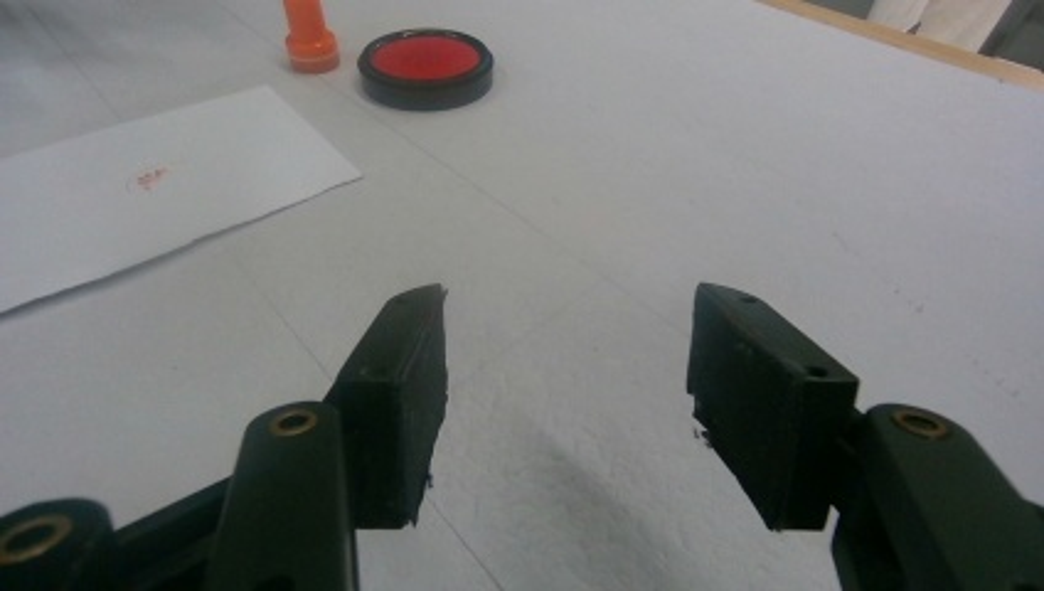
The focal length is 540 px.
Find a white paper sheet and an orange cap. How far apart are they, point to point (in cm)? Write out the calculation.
White paper sheet: pixel (124, 190), depth ≈ 21.0 cm
Orange cap: pixel (309, 40), depth ≈ 27.5 cm
Gap in the image plane ≈ 10.2 cm
Depth gap = 27.5 - 21.0 = 6.5 cm
Distance = √(gap in the image plane² + depth gap²) = √(10.2² + 6.5²) = 12.1 cm
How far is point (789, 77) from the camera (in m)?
0.299
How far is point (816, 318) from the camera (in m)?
0.176
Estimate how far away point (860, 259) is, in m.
0.197
